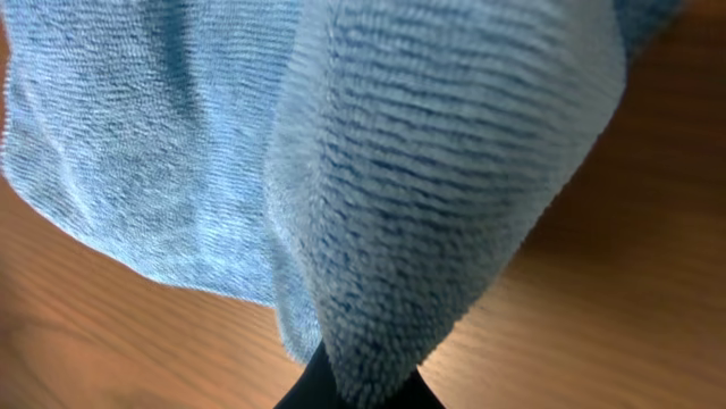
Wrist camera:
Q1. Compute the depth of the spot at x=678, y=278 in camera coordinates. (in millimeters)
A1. The camera is 92 mm from the spot at x=678, y=278.

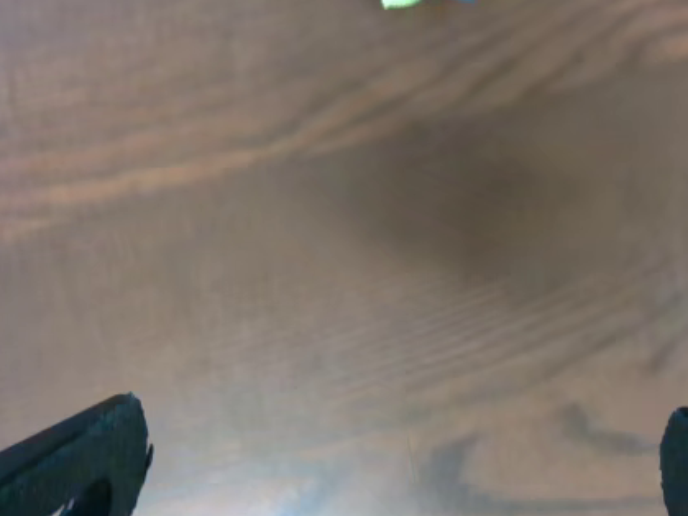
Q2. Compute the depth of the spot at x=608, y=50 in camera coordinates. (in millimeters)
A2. The camera is 322 mm from the spot at x=608, y=50.

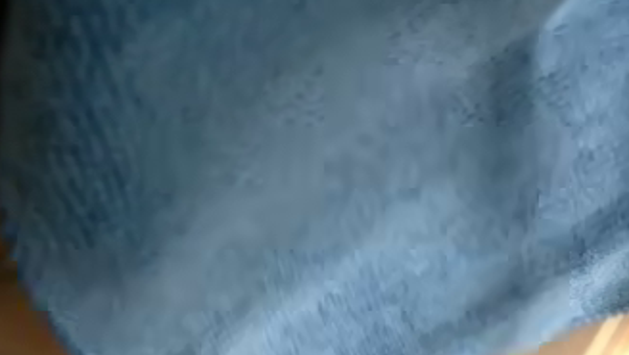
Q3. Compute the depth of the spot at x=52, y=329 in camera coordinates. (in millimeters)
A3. The camera is 75 mm from the spot at x=52, y=329.

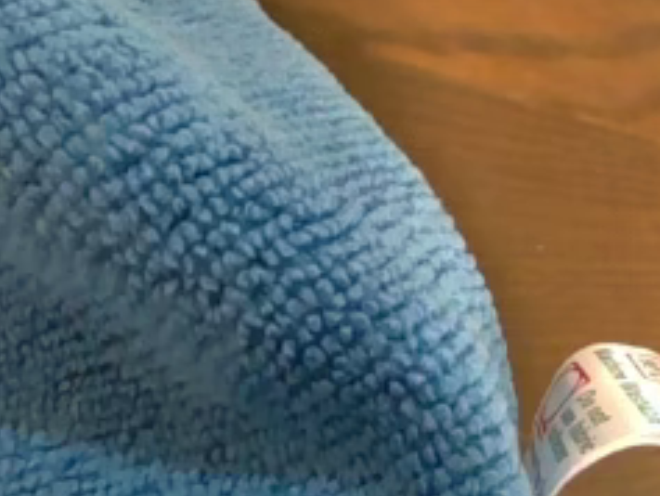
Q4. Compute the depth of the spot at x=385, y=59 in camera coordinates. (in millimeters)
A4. The camera is 240 mm from the spot at x=385, y=59.

